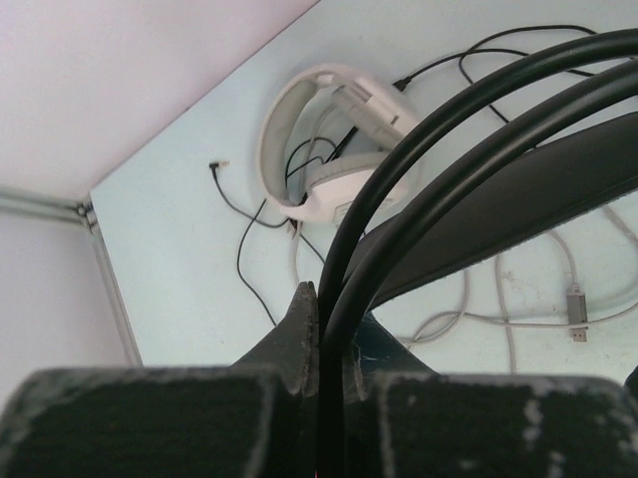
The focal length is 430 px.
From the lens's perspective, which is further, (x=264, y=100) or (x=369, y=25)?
(x=264, y=100)

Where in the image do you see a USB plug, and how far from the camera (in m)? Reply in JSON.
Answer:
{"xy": [577, 317], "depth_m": 0.399}

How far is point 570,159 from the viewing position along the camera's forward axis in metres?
0.091

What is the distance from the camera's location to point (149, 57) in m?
0.557

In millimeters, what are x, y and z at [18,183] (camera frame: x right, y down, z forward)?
(-448, -83, 657)

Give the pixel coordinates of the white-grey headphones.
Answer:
(334, 149)

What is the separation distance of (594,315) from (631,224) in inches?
3.70

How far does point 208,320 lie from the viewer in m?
0.592

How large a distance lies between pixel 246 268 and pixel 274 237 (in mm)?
58

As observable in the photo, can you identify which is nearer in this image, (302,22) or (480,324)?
(480,324)

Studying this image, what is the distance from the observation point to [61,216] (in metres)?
0.735

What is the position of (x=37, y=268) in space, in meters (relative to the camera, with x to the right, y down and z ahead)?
(-0.422, 0.044, 0.660)

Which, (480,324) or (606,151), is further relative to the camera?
(480,324)

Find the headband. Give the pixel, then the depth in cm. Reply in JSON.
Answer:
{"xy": [274, 136], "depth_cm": 53.8}

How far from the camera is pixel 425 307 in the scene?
46.9cm

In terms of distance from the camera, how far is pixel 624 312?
380mm

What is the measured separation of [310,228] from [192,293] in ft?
0.658

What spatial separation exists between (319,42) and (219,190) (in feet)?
0.796

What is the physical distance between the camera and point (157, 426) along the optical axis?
3.2cm

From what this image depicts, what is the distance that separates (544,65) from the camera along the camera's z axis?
3.72 inches
